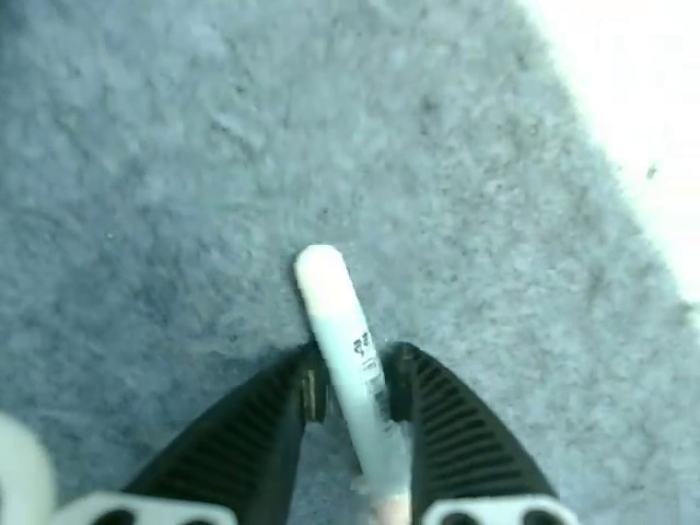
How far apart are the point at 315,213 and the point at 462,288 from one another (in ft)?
0.127

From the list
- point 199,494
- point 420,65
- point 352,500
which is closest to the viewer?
point 199,494

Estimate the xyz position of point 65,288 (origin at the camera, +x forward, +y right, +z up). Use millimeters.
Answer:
(112, -67, -6)

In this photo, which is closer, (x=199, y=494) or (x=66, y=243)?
(x=199, y=494)

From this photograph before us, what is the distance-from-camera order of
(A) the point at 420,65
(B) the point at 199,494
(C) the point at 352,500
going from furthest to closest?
(C) the point at 352,500
(A) the point at 420,65
(B) the point at 199,494

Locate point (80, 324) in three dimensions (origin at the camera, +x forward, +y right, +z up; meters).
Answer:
(0.115, -0.065, -0.014)

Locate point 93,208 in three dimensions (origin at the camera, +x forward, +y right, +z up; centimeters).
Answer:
(10.7, -5.8, 1.2)

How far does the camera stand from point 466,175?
4.28 inches

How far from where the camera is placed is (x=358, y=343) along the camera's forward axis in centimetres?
11.0

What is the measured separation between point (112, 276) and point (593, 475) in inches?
5.21

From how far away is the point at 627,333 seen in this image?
0.400 feet

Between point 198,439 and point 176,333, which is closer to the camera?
point 198,439

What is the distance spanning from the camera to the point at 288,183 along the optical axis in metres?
0.107

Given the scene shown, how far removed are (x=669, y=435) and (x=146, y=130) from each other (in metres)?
0.149

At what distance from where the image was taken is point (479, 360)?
0.122 metres

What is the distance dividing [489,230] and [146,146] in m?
0.077

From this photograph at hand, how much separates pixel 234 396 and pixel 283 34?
74 mm

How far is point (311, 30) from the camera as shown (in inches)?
3.88

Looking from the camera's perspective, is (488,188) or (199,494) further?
(488,188)

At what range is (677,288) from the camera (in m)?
0.119

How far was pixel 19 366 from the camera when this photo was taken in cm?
11.7

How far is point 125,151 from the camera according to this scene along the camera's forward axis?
0.340 feet

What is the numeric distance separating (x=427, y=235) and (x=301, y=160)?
0.033m
